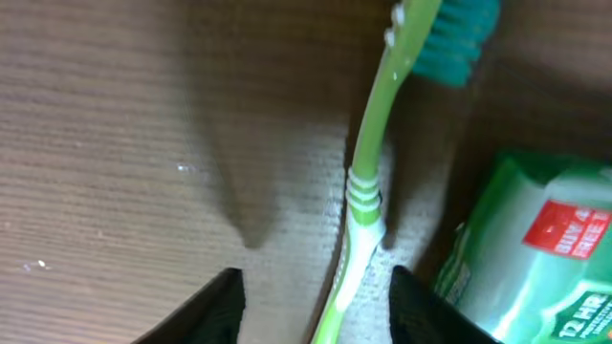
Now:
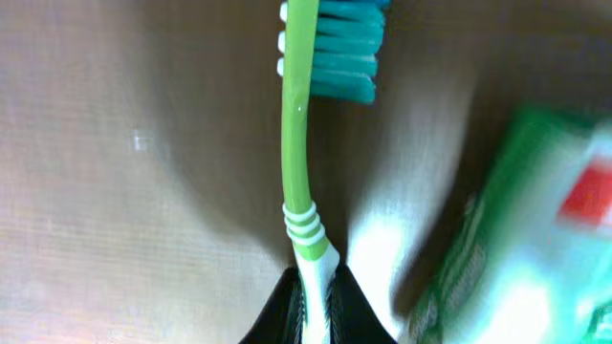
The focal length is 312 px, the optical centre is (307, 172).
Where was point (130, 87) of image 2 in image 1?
[182, 127]
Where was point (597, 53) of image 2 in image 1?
[555, 116]
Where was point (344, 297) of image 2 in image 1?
on the gripper
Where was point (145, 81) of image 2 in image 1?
[195, 123]
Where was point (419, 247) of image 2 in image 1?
[413, 261]
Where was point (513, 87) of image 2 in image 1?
[491, 138]
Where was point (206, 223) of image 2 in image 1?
[234, 235]
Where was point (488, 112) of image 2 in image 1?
[470, 156]
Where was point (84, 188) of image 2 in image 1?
[135, 204]
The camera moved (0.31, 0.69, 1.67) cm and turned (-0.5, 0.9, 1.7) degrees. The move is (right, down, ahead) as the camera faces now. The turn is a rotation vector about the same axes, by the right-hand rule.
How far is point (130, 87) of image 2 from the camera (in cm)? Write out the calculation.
Match in image 1: (182, 127)
Lens distortion: small
Without the rotation = (182, 127) rotated by (0.5, -0.9, -1.7) degrees = (175, 128)
Disparity in x = 175 - 130 = 45 px
Pixels from centre = 175 - 307 = -132 px
Depth = (focal length × move right - pixels from centre × move ahead) / disparity = (312 × 0.31 - (-132) × 1.67) / 45 = (96.72 - (-220.44)) / 45 = 317.16 / 45 = 7.0 cm
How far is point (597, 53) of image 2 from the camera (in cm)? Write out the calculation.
Match in image 1: (555, 116)
Lens distortion: small
Without the rotation = (555, 116) rotated by (0.5, -0.9, -1.7) degrees = (546, 107)
Disparity in y = 107 - 53 = 54 px
Pixels from centre = 107 - 172 = -65 px
Depth = (focal length × move down - pixels from centre × move ahead) / disparity = (312 × 0.69 - (-65) × 1.67) / 54 = (215.28 - (-108.55)) / 54 = 323.83 / 54 = 6.0 cm
